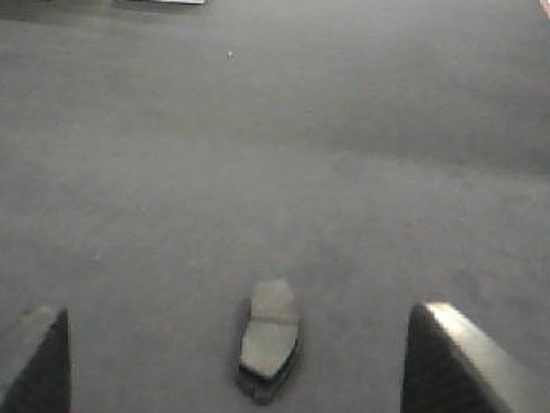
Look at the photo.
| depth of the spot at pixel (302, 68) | 973 mm |
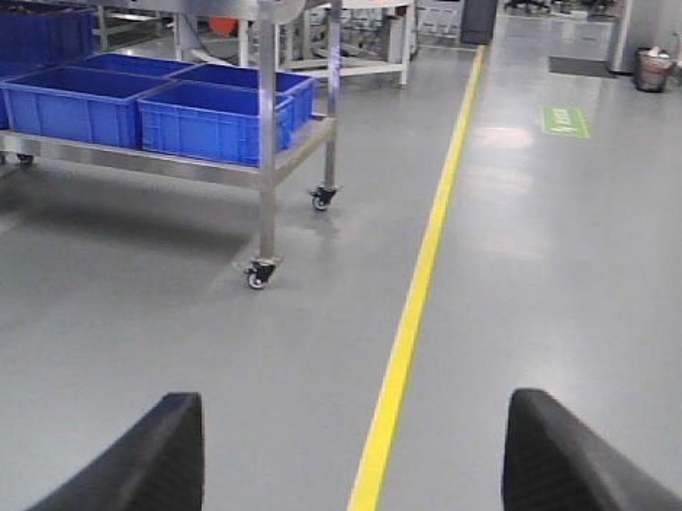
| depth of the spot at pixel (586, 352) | 2138 mm |
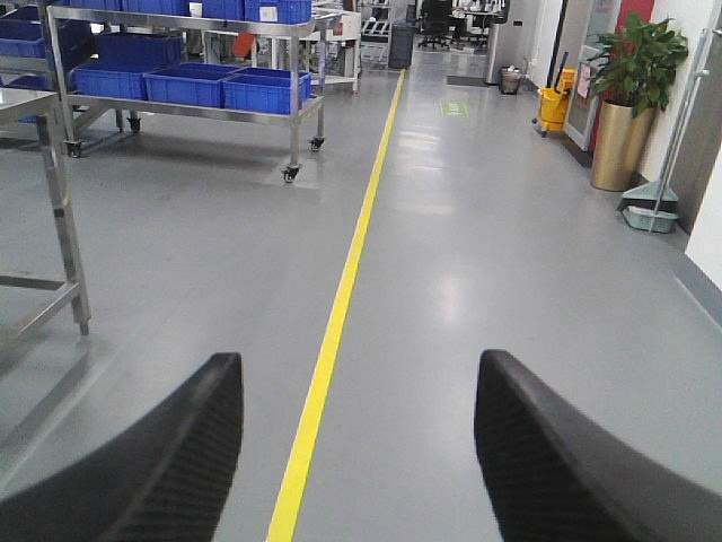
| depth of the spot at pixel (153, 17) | 3154 mm |
